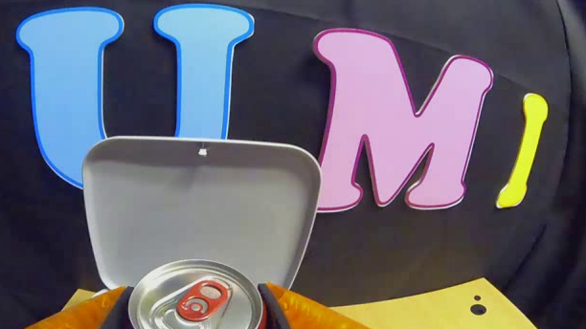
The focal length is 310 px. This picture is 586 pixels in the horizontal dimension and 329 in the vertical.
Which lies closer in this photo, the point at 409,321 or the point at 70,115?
the point at 70,115

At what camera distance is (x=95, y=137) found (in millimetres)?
362

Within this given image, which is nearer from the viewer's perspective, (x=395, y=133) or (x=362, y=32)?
(x=362, y=32)

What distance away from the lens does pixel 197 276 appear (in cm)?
11.9

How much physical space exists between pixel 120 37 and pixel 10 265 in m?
0.593

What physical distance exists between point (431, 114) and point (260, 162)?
1.160 feet

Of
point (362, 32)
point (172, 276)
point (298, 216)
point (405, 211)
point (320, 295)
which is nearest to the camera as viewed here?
point (172, 276)

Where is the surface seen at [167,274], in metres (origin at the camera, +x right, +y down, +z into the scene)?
(-0.051, 0.055, 0.116)

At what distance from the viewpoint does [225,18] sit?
14.12 inches

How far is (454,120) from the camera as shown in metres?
0.482

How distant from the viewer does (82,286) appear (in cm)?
48.6

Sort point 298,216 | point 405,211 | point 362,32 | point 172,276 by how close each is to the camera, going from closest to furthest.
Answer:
point 172,276
point 298,216
point 362,32
point 405,211

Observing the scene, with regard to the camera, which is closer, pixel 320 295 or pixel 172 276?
pixel 172 276

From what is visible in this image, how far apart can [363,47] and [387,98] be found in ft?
0.301

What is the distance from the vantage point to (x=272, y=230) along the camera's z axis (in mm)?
267

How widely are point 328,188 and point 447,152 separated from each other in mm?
234

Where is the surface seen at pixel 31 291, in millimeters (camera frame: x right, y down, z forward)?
(-564, 357, 456)

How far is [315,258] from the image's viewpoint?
21.75 inches

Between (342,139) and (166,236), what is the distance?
297 millimetres

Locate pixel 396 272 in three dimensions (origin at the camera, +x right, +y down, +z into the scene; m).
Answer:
(0.250, 0.266, 0.630)

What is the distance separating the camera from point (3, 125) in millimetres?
313

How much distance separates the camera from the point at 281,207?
0.853 feet

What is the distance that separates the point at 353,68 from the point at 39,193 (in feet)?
1.790
